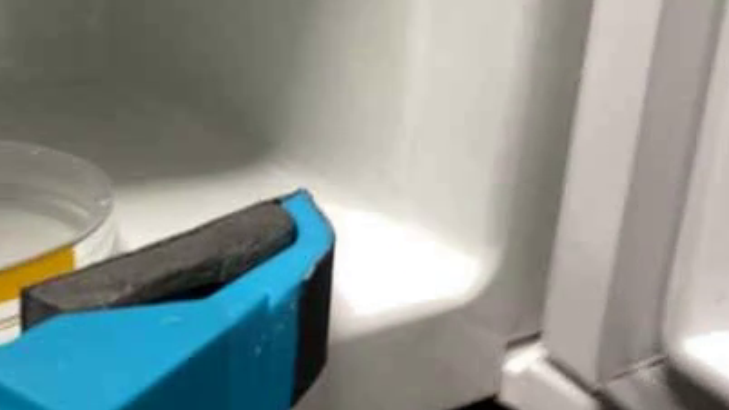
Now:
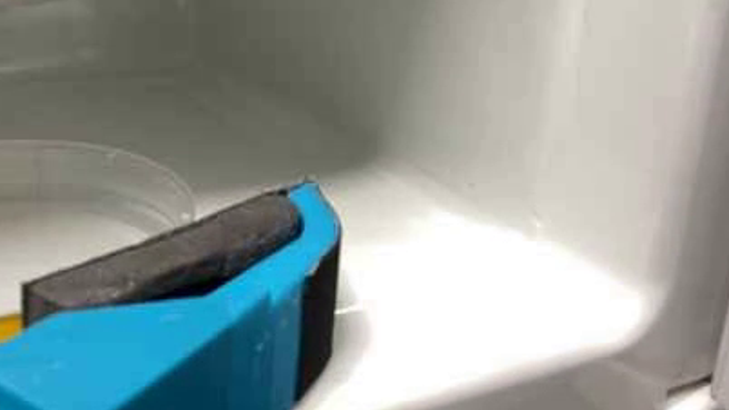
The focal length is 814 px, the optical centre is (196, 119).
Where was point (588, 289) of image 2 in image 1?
[439, 256]
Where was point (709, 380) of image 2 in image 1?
[540, 333]
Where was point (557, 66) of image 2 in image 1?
[411, 63]
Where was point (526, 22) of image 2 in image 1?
[387, 26]
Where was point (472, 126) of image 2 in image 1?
[346, 120]
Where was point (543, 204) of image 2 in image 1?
[403, 185]
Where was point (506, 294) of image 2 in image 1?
[370, 263]
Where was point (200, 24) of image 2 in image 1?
[109, 36]
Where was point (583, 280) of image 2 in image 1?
[435, 249]
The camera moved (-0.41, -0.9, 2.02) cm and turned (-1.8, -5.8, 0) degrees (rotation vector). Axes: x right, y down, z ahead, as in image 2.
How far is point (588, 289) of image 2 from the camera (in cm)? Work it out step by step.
Match in image 1: (439, 256)
Lens distortion: small
Corrected for the turn = (439, 256) rotated by (1.8, 5.8, 0) degrees = (530, 234)
Shift in x = 530 - 588 = -58 px
Pixels from centre = 530 - 196 = 334 px
Depth = (focal length * move right - pixels from centre * move ahead) / shift = (814 * (-0.41) - 334 * 2.02) / (-58) = (-333.74 - 674.68) / (-58) = -1008.42 / (-58) = 17.4 cm
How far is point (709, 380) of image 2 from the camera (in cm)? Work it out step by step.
Match in image 1: (540, 333)
Lens distortion: small
Corrected for the turn = (540, 333) rotated by (1.8, 5.8, 0) degrees = (639, 316)
Shift in x = 639 - 709 = -70 px
Pixels from centre = 639 - 196 = 443 px
Depth = (focal length * move right - pixels from centre * move ahead) / shift = (814 * (-0.41) - 443 * 2.02) / (-70) = (-333.74 - 894.86) / (-70) = -1228.6 / (-70) = 17.6 cm
